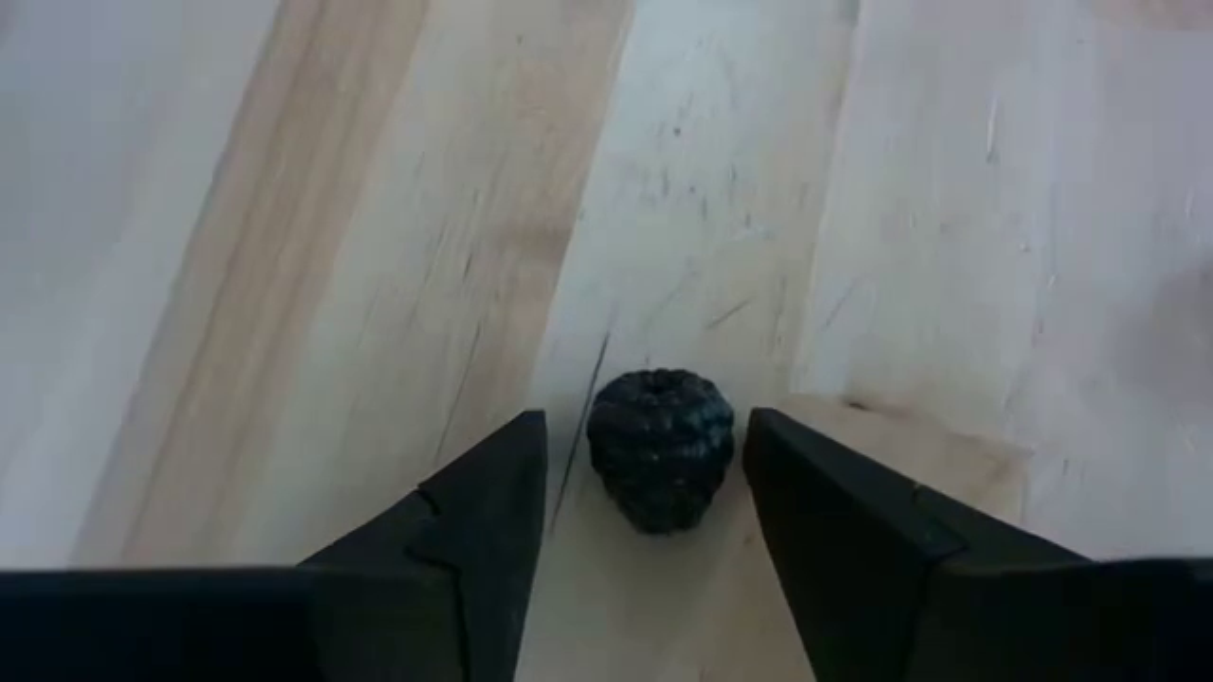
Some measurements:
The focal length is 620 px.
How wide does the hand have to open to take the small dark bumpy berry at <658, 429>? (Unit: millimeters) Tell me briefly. Close to 22 mm.
